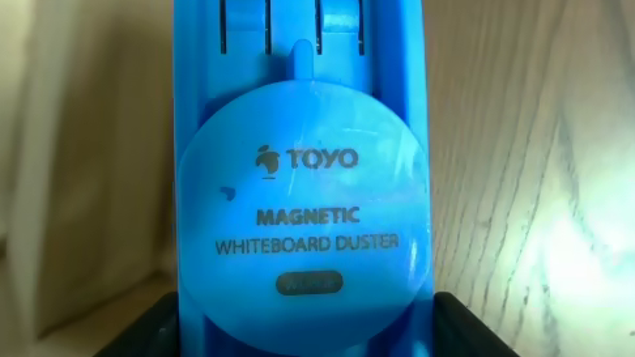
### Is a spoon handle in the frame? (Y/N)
N

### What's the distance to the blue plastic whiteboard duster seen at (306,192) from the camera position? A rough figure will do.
8 centimetres

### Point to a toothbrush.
I can't spot any toothbrush.

